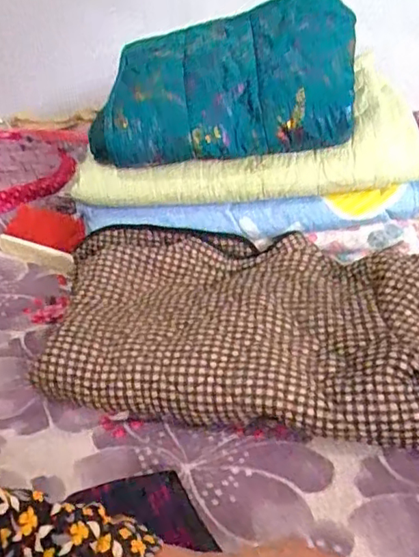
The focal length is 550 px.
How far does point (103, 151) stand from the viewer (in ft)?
2.451

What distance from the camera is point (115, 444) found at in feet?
1.963

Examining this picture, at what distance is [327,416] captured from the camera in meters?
0.517

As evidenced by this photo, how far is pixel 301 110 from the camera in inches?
26.36

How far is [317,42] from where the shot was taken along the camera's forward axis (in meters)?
0.723

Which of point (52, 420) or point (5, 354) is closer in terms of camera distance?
point (52, 420)

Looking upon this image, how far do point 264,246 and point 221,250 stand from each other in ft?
0.205

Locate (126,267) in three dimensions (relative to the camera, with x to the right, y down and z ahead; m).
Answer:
(-0.110, -0.015, 0.725)

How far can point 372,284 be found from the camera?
619 millimetres

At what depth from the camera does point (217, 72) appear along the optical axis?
75.0cm

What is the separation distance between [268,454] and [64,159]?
86.4 cm

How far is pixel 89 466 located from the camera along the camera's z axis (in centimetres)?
58.7

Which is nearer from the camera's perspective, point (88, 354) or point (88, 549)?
point (88, 549)

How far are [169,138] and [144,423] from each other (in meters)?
0.377

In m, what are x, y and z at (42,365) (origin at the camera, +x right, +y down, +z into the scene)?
(-0.186, 0.097, 0.607)

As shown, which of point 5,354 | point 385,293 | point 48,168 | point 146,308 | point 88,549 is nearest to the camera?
point 88,549

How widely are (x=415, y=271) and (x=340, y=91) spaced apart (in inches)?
9.38

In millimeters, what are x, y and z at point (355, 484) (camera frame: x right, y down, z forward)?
(138, 194, 520)

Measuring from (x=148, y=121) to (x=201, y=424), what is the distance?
0.393 meters

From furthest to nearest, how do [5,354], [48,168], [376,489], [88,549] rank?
[48,168] → [5,354] → [376,489] → [88,549]

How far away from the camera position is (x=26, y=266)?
89.6cm

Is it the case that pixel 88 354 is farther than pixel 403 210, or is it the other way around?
pixel 403 210

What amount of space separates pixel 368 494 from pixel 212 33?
24.85 inches
